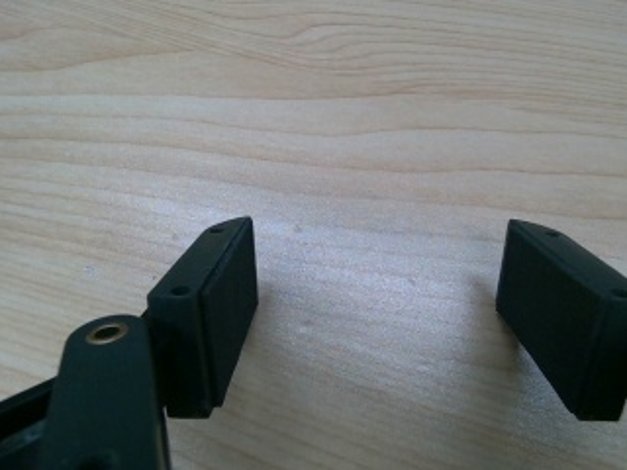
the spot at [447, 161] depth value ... 5.0 in
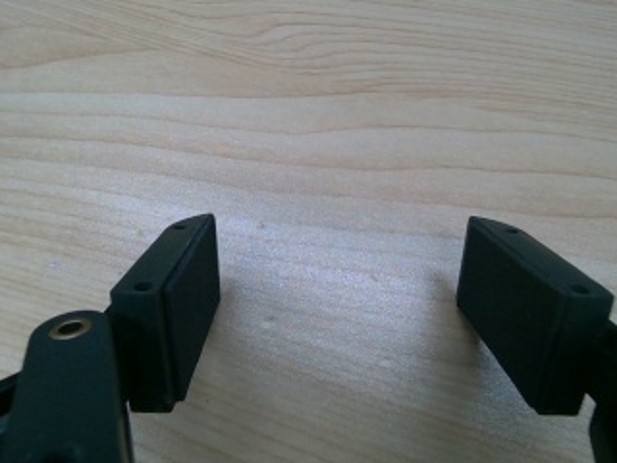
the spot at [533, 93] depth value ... 5.7 in
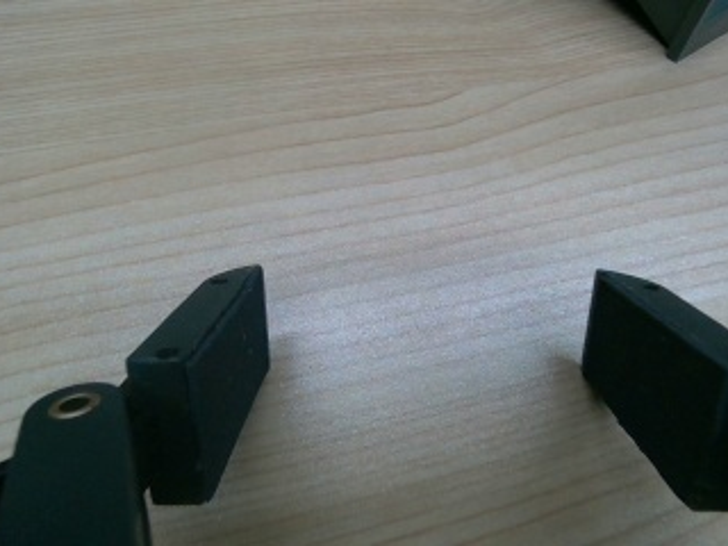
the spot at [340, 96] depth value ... 5.8 in
